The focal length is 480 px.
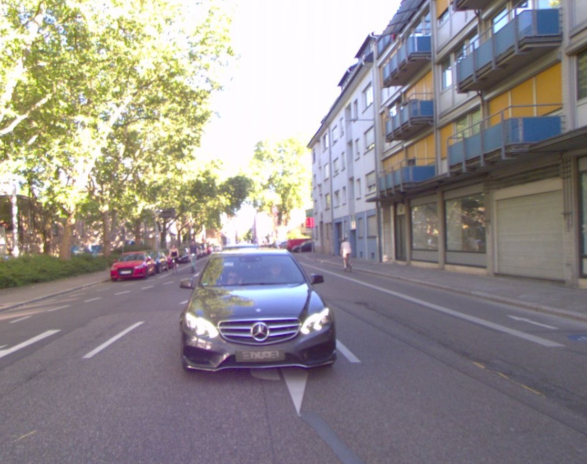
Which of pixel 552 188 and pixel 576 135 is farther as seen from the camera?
pixel 552 188

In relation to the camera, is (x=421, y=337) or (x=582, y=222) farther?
(x=582, y=222)

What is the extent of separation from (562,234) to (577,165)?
187 cm

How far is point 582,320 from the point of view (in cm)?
986

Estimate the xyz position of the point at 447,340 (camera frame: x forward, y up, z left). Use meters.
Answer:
(8.32, -1.82, -2.45)

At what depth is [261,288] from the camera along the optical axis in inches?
295

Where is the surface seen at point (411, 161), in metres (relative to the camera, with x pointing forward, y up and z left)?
(21.50, 2.96, -4.77)

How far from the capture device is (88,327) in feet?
32.1

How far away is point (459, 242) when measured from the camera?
21.4m

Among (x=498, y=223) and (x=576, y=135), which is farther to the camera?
(x=498, y=223)

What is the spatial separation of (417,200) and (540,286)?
32.8 feet

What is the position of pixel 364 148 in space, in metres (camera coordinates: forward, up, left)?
(33.22, 5.54, -4.39)

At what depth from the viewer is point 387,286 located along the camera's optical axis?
1772cm

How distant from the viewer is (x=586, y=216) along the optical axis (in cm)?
1333

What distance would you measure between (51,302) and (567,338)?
47.3ft

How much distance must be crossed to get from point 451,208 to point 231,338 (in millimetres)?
17897

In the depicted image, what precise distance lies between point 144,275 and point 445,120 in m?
15.2

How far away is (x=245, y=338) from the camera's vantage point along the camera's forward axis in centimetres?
508

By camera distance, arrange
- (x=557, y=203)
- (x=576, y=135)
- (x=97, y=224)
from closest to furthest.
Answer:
(x=576, y=135), (x=557, y=203), (x=97, y=224)

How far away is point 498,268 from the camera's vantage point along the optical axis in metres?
17.2

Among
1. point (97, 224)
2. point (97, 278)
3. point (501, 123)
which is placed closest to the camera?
point (501, 123)

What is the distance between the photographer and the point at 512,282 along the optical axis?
53.6 feet

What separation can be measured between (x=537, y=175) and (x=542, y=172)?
0.21 meters
